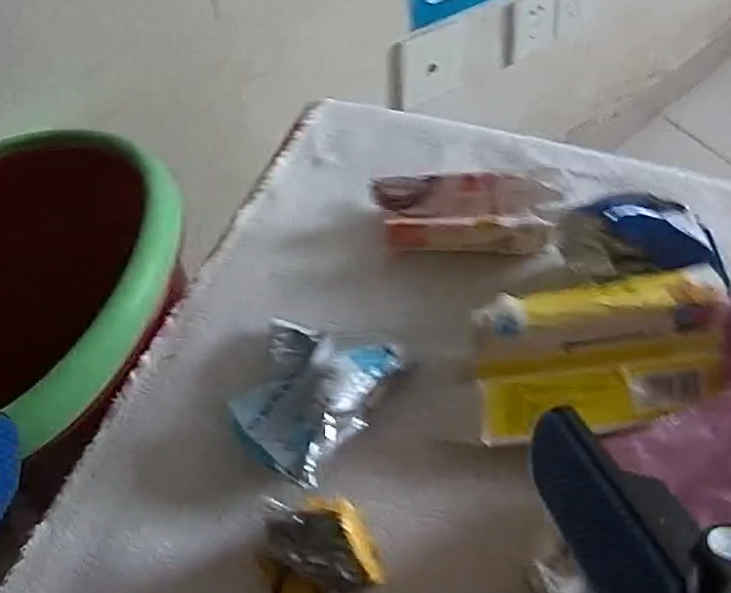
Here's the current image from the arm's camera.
How much greater is the camera distance to the spot at pixel (336,153) than to the small yellow wrapper seen at (317,556), in mm?
189 mm.
From where this photo was taken, how far away is the silver-blue wrapper seen at (311,400), in mm?
255 mm.
In this picture, how far from the camera is the yellow box seen at (600,356), in mm?
262 mm.
Could you work out the distance between the yellow box seen at (600,356) and the silver-blue wrapper seen at (311,400), in mm?
126 mm.
How much more remote from the camera is the spot at pixel (476,123) than the pink-and-white box seen at (455,212), in mm?
431 mm.
Estimate depth: the spot at pixel (464,287). I need it in mm.
331 mm.
Say which is more distant from the camera: the spot at pixel (470,472) or the spot at pixel (323,189).
The spot at pixel (323,189).
Give the 3D distance separating the spot at pixel (661,270) and the spot at pixel (470,472). I need it in mm.
133 mm.
